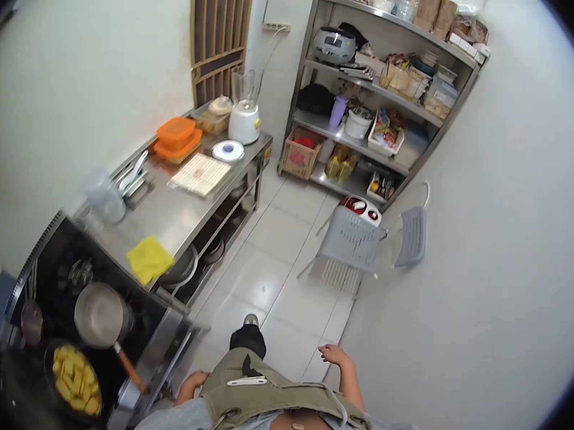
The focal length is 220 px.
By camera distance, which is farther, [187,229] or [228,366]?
[187,229]

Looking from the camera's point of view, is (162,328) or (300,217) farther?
(300,217)

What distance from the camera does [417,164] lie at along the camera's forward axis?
1.335 metres

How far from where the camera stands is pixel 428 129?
4.267 ft

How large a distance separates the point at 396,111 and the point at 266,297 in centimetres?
159.5

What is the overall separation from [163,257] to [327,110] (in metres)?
2.115

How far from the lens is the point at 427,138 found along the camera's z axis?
4.046 ft

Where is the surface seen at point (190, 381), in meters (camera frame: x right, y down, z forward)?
(-0.273, 0.485, 0.452)

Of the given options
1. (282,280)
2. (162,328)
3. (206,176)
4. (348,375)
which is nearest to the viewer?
(348,375)

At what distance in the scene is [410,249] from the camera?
968 millimetres

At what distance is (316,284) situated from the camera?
152.0 centimetres

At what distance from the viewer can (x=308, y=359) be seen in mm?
1168

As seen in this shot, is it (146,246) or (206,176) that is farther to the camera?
(206,176)

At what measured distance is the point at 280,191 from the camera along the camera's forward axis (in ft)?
6.229

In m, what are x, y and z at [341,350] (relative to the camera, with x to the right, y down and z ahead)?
(0.164, 0.398, 0.544)

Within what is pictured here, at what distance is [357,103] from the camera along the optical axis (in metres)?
1.510

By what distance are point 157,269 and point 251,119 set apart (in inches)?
31.59

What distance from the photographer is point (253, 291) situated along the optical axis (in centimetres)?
141.6

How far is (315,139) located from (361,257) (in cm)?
98.7

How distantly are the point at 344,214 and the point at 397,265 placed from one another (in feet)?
1.615

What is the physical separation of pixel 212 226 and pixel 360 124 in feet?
3.877

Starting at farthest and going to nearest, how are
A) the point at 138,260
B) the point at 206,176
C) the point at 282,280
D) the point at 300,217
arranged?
the point at 300,217 > the point at 282,280 > the point at 206,176 > the point at 138,260

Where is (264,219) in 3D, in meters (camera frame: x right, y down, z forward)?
(-0.181, 0.036, 1.731)
